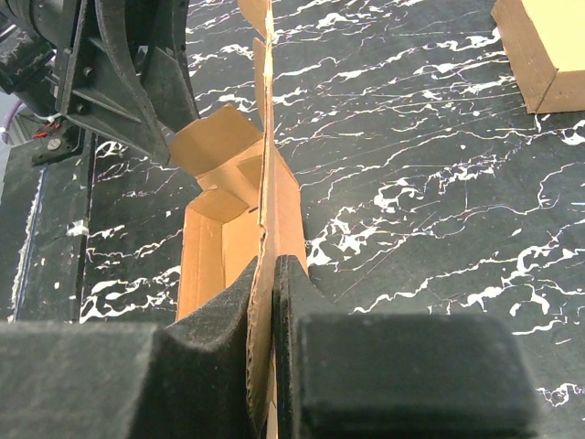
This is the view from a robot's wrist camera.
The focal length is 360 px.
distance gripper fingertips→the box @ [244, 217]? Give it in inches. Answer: Approximately 8 inches.
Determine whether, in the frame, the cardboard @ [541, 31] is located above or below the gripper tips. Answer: The cardboard @ [541, 31] appears above the gripper tips in the frame.
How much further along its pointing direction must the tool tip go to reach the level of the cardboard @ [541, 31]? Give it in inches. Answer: It's 11 inches.
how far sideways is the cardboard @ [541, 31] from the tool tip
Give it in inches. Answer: That's 10 inches to the right.
